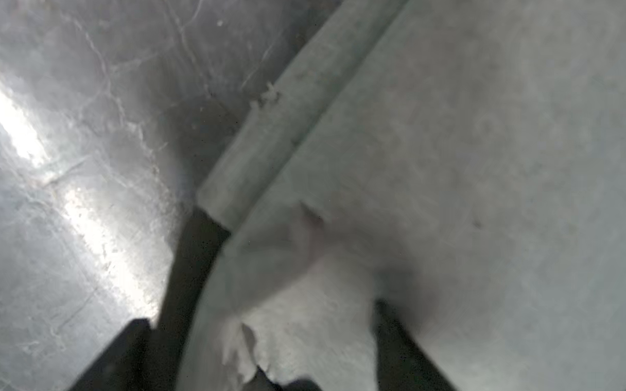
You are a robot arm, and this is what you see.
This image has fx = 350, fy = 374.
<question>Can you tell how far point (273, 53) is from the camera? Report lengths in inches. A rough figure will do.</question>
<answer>Around 5 in.</answer>
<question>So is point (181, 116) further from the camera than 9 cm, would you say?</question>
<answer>Yes</answer>
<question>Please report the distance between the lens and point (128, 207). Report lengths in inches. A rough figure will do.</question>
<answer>5 in, roughly.</answer>
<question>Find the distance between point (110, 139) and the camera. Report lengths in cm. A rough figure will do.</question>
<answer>About 12 cm from the camera.</answer>
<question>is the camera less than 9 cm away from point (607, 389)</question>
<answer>No</answer>
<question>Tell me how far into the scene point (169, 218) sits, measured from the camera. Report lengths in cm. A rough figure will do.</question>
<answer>Roughly 14 cm from the viewpoint.</answer>
